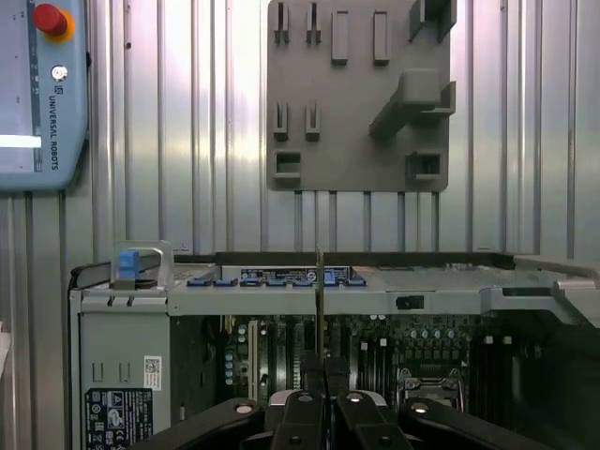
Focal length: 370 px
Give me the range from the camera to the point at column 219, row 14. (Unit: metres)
I'd say 0.43 meters.
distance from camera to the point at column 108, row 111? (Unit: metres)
Around 0.43 meters.
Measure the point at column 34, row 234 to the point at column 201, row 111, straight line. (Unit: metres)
Close to 0.25 meters.
